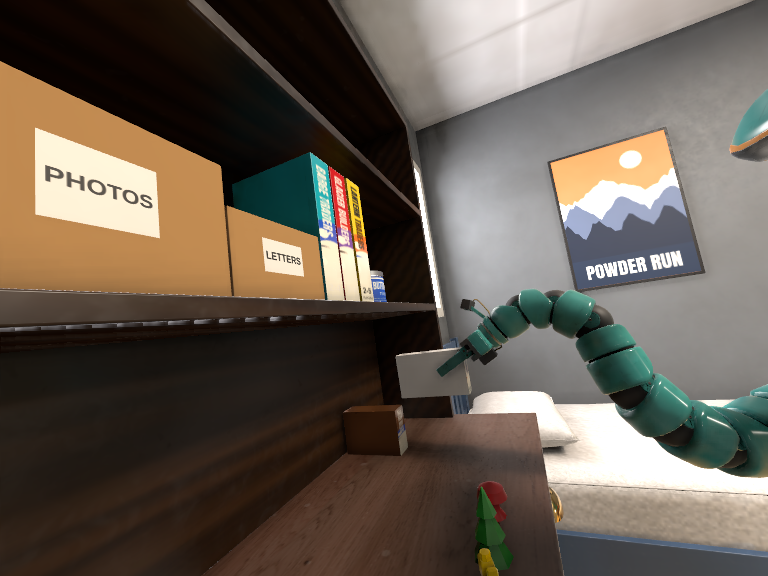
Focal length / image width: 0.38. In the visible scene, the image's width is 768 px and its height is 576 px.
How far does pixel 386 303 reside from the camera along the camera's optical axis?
603 mm

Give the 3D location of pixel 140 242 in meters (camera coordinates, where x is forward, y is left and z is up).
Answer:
(0.236, 0.184, 0.034)

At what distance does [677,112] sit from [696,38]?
410 millimetres

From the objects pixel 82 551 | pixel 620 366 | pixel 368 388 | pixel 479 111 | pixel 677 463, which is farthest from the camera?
pixel 479 111

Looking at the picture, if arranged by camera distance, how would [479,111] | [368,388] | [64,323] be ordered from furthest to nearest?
1. [479,111]
2. [368,388]
3. [64,323]

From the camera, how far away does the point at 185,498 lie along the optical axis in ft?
1.358

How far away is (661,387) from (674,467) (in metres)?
0.839

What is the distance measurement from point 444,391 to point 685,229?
186.8cm

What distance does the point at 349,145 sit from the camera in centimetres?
57.5

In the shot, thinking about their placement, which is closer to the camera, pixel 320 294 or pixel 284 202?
pixel 320 294

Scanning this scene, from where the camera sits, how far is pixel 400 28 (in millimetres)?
1510

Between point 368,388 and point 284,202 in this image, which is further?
point 368,388

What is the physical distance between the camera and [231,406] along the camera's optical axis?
1.642ft

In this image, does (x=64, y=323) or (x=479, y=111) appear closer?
(x=64, y=323)

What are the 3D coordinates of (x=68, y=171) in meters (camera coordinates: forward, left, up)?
(0.203, 0.206, 0.076)

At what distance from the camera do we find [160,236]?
9.85 inches

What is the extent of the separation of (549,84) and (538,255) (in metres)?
1.104

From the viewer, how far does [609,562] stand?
945mm

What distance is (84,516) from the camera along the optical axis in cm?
32.3

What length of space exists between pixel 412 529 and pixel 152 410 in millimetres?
391

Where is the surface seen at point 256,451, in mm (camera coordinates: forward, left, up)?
(529, 216, -277)

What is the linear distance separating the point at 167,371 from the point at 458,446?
0.601m

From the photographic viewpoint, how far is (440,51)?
1673 mm
